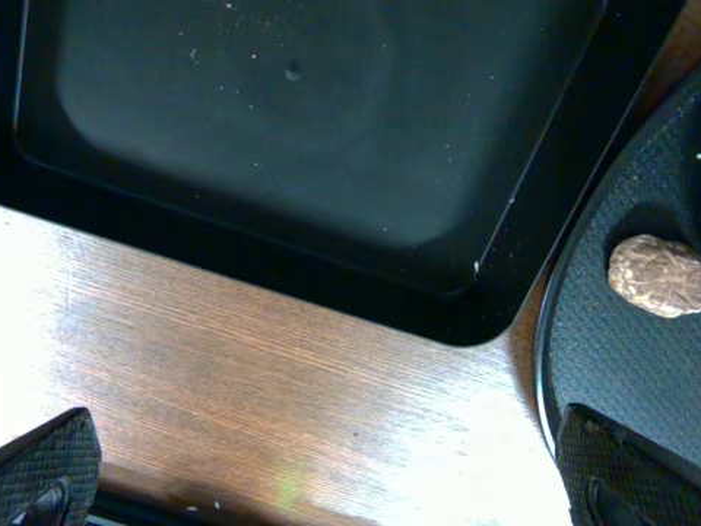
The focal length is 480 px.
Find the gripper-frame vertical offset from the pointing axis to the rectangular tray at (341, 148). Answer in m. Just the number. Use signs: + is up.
0.021
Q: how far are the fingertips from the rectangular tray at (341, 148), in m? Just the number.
0.165
